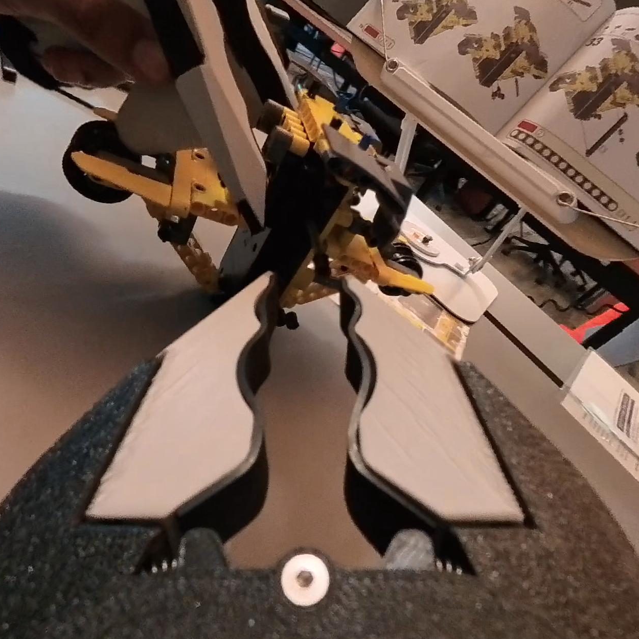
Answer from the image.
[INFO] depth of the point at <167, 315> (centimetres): 22.5
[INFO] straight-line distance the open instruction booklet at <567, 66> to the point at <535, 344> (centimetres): 27.8
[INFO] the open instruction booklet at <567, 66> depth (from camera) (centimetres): 33.1
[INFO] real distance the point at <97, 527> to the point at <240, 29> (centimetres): 23.2
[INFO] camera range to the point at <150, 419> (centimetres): 7.9
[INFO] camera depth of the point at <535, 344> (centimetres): 47.7
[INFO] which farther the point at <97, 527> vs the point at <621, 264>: point at <621, 264>
